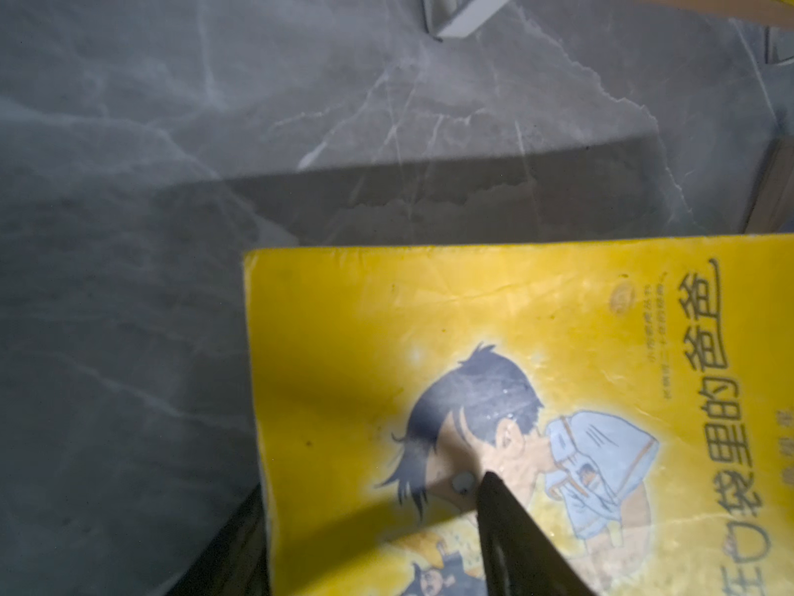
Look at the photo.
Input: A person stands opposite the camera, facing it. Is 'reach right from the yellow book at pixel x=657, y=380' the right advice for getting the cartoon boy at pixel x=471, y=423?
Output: Yes.
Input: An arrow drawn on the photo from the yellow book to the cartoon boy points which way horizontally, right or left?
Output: Left.
